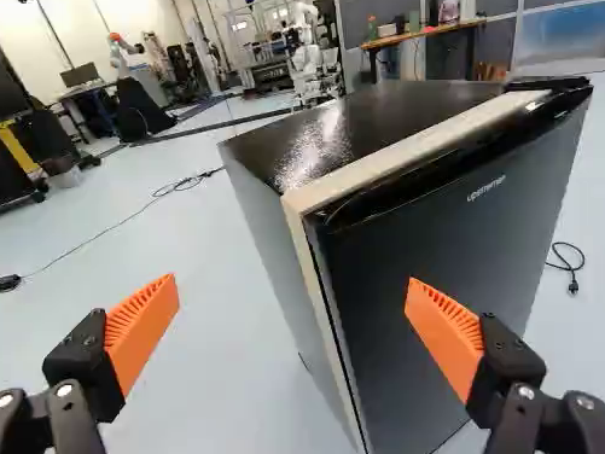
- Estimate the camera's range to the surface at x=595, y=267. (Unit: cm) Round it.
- 108 cm
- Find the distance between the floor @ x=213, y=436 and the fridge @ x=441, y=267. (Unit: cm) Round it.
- 86 cm
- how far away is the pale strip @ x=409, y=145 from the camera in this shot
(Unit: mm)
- 372 mm
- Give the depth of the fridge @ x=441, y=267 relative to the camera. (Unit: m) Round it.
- 0.40 m
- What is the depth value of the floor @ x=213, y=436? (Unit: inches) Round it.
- 34 in
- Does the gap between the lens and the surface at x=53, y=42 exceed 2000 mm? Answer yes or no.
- yes
